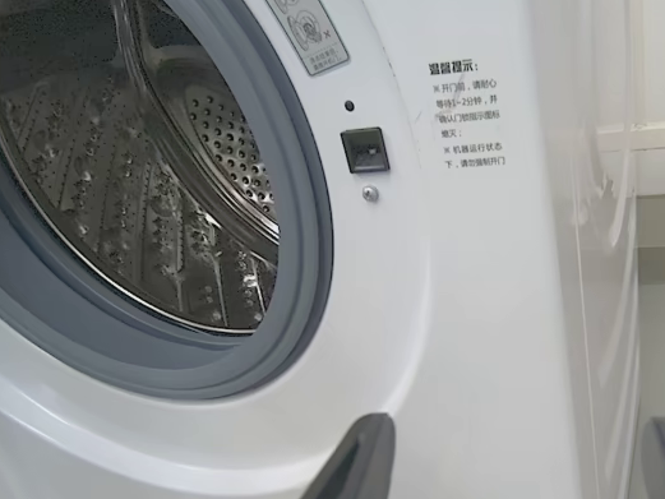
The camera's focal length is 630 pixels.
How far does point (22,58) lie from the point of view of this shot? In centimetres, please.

Around 58.0 cm.

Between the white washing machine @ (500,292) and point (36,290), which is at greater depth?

That would be point (36,290).

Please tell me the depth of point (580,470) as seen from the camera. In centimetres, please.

About 34.5 cm.

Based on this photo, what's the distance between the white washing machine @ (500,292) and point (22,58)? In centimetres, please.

The distance is about 44.5 cm.

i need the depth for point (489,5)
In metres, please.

0.258 m.

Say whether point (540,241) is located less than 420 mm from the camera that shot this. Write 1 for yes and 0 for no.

1

